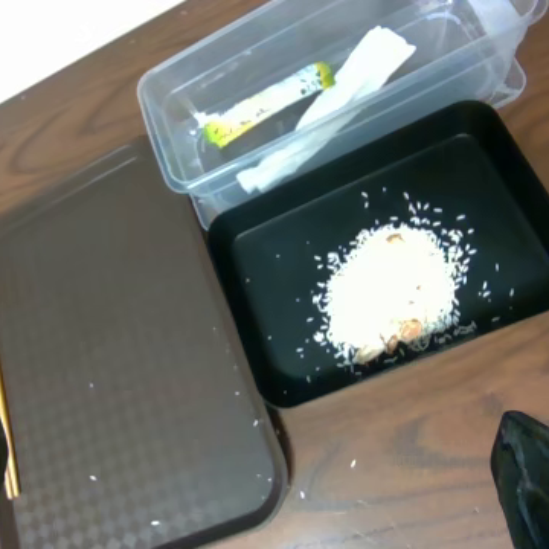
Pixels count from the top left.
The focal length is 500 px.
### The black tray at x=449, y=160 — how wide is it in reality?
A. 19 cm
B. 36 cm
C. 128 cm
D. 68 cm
A.

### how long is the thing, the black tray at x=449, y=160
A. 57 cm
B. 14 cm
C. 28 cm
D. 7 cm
C.

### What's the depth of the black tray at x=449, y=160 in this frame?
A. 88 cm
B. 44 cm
B.

